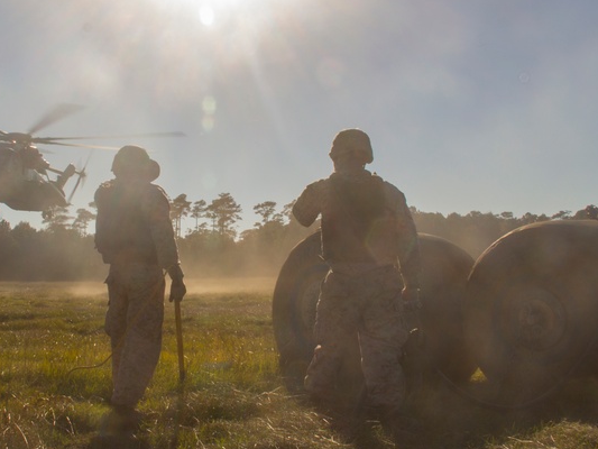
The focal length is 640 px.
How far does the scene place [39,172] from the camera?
59.9 ft

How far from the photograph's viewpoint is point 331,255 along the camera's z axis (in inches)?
242

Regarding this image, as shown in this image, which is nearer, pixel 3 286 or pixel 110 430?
pixel 110 430

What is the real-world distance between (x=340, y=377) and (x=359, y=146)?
2.39 m

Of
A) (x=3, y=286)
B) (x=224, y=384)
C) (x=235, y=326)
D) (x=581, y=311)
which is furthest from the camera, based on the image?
(x=3, y=286)

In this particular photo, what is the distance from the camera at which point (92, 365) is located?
7.79m

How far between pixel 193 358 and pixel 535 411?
450cm

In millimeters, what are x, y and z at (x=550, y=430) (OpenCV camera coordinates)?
(1772, 1474, 4913)

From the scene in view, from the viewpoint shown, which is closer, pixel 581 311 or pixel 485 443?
pixel 485 443

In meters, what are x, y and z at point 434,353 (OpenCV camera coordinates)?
(1.35, 1.30, 6.78)

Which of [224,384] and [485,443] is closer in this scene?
[485,443]

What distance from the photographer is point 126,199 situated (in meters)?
6.01

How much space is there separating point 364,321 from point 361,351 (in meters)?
0.27

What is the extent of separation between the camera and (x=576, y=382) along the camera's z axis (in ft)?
19.0

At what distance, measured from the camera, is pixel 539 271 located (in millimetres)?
5955

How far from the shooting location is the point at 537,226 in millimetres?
6225

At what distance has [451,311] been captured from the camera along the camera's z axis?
6.85 meters

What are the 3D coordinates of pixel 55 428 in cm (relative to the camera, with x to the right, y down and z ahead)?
(-200, 168, 509)

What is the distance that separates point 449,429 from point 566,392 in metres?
1.35

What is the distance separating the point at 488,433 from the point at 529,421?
540mm

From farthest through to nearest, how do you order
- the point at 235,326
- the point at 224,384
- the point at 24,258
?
the point at 24,258 → the point at 235,326 → the point at 224,384

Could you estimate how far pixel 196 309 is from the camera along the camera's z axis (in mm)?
21168

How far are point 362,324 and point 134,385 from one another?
2151 millimetres
